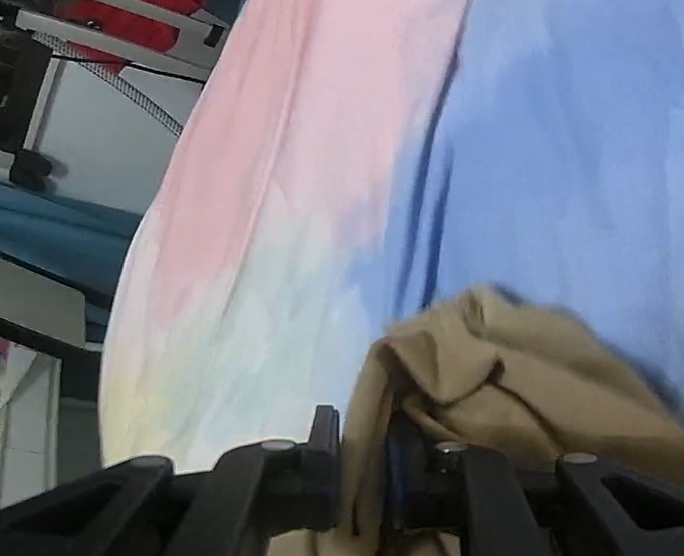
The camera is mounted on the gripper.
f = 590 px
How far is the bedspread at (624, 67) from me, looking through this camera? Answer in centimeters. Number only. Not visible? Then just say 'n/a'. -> 17.4
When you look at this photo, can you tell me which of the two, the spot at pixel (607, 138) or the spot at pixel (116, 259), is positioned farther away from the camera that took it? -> spot at pixel (116, 259)
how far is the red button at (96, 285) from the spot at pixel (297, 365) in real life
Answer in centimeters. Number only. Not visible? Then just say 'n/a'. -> n/a
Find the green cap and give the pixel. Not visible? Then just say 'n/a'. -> n/a
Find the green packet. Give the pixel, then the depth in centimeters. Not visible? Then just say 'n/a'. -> n/a
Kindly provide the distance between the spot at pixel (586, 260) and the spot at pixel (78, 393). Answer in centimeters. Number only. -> 206.6
